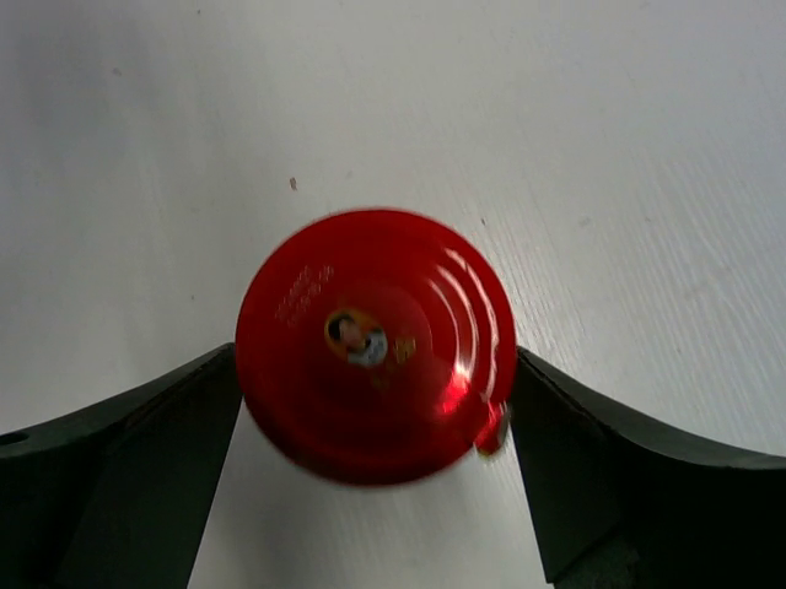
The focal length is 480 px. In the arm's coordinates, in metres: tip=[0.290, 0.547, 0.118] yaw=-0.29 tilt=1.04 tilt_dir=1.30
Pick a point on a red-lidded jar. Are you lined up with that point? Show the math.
Red-lidded jar: at (375, 345)
Spot straight below the gripper: (373, 355)
Gap right in the picture ≈ 0.004 m
Gap up in the picture ≈ 0.001 m
Picture right, in the arm's axes = (cos(yaw), sin(yaw)) = (cos(-0.29), sin(-0.29)) = (0.958, -0.286)
Picture up, in the arm's axes = (-sin(yaw), cos(yaw)) = (0.286, 0.958)
Move = gap right × picture right + gap up × picture up = 0.004 × (0.958, -0.286) + 0.001 × (0.286, 0.958) = (0.004, 0.000) m
Target = tip + move = (0.290, 0.547) + (0.004, 0.000) = (0.294, 0.547) m
Length of the move = √(0.004² + 0.000²) = 0.004 m
Lined up (within 0.02 m)? 0.004 < 0.02, so yes
